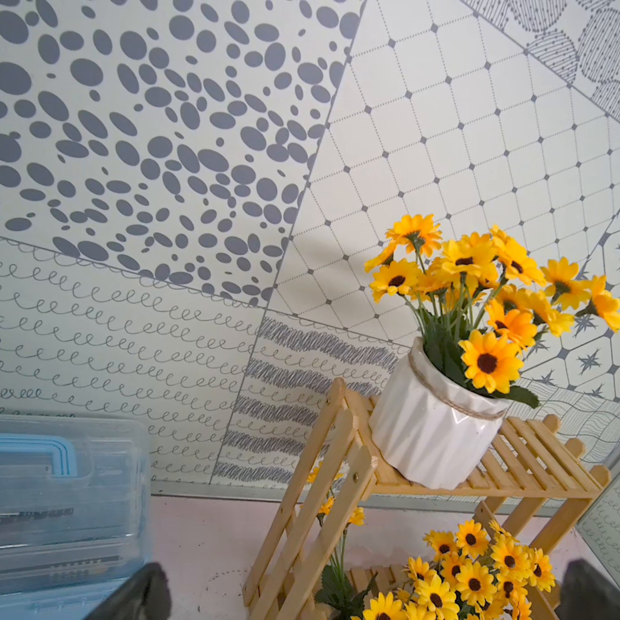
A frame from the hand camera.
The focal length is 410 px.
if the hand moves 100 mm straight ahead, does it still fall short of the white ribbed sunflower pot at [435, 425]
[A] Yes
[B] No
[A] Yes
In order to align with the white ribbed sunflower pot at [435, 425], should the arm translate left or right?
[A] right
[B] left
[A] right
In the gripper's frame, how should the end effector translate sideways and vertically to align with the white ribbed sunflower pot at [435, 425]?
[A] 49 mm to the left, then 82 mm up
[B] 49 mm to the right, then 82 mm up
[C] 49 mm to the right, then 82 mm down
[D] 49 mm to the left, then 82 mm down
[C] 49 mm to the right, then 82 mm down
